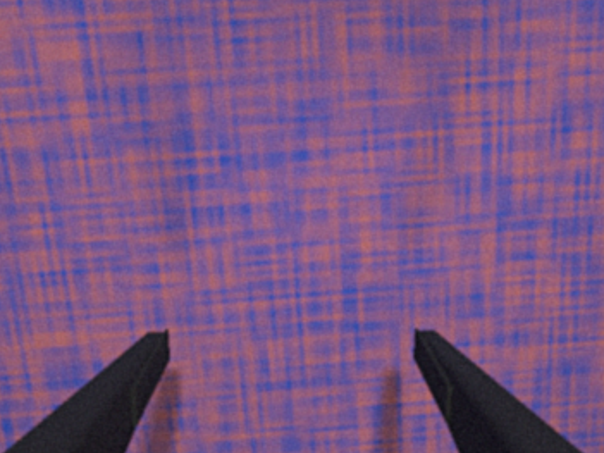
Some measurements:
Q1. For this image, determine the depth of point (184, 224).
A1. About 15.1 cm from the camera.

Q2. From the camera, how far is point (496, 100)?
A2. Maybe 14.7 cm.

Q3. Point (389, 2) or point (350, 328): which one is nearer the camera?
A3. point (389, 2)

Q4. Compute the depth of point (439, 124) in camera coordinates.
A4. 14.8 cm from the camera.

Q5. Based on this photo, what's the distance between point (496, 100) and point (439, 124)?
A5. approx 1.9 cm

